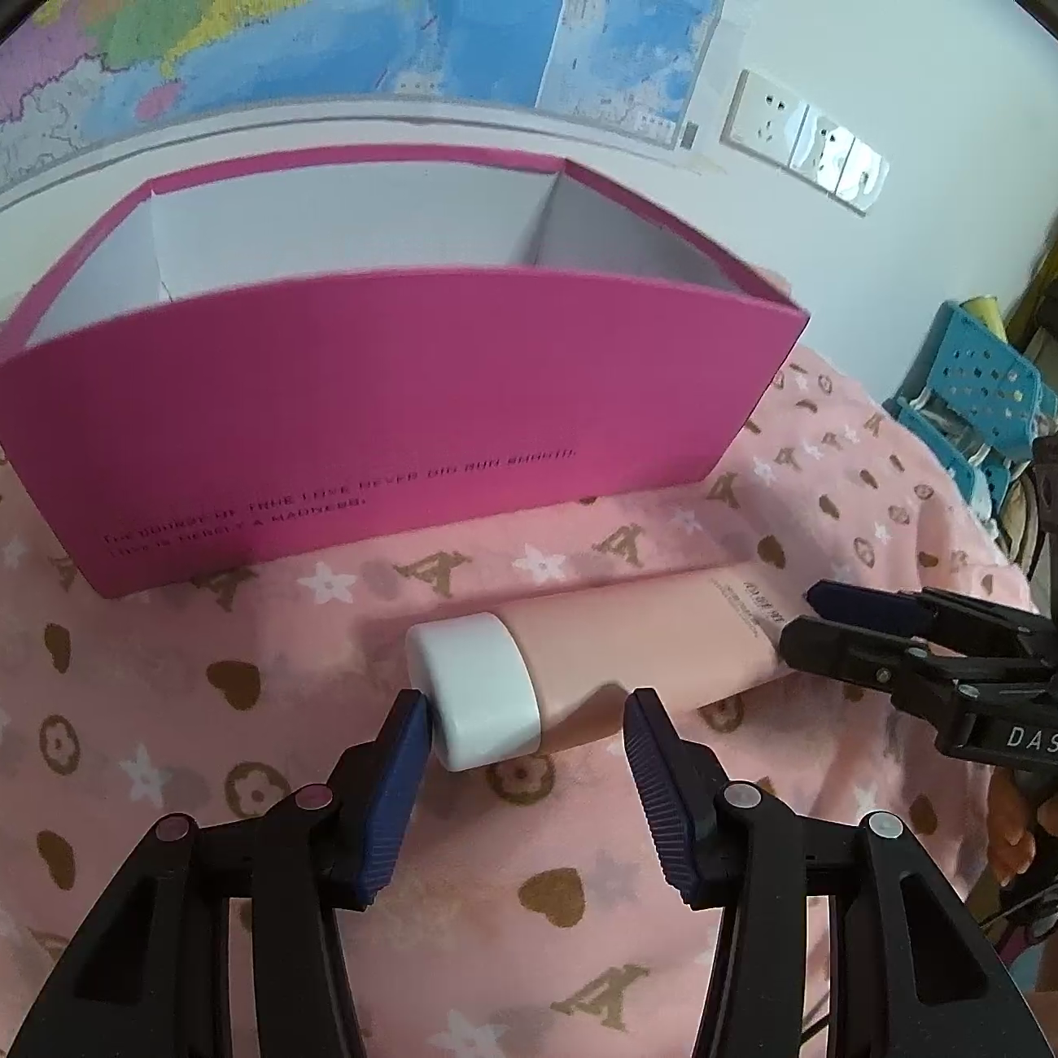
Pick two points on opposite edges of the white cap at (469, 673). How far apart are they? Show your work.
Actual span ≈ 3.8 cm
Endpoints: (454, 620), (496, 762)
Span in pixels = √((496 - 454)² + (762 - 620)²) = 148 px
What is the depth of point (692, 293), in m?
0.135
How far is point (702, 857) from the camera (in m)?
0.066
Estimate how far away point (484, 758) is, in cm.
11.7
